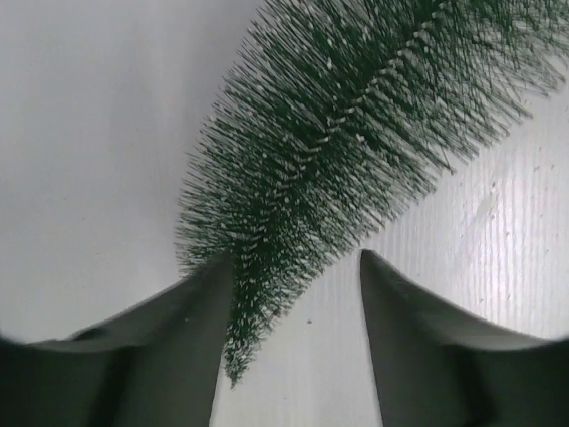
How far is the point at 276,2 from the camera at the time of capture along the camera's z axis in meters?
0.209

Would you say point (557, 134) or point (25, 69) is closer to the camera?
point (557, 134)

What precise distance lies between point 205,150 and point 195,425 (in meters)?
0.157

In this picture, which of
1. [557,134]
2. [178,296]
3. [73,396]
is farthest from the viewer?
[557,134]

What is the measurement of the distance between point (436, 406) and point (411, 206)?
0.528ft

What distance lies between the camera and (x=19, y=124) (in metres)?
0.236

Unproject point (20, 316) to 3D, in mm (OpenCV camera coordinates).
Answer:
(-170, 67, 257)

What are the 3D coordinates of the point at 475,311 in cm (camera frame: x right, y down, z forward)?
(11.2, 5.7, 22.4)

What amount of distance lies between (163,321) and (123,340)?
0.014 meters

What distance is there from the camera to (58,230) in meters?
0.244

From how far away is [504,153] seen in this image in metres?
0.208

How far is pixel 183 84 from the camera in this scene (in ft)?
0.730

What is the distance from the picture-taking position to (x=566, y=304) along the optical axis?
8.60 inches

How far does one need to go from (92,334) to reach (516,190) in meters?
0.217

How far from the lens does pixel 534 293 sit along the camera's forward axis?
21.9cm

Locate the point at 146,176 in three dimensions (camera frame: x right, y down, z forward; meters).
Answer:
(-0.081, -0.022, 0.233)

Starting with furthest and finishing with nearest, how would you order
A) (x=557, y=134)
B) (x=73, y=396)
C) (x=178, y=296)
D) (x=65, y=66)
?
(x=65, y=66) > (x=557, y=134) > (x=178, y=296) > (x=73, y=396)

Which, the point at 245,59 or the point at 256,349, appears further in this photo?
the point at 256,349

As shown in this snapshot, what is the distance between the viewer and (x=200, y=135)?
0.226m

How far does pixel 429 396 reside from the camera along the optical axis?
0.072m

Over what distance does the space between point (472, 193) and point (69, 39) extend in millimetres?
244

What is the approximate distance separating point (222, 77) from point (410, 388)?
0.188 meters

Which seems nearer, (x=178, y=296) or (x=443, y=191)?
(x=178, y=296)
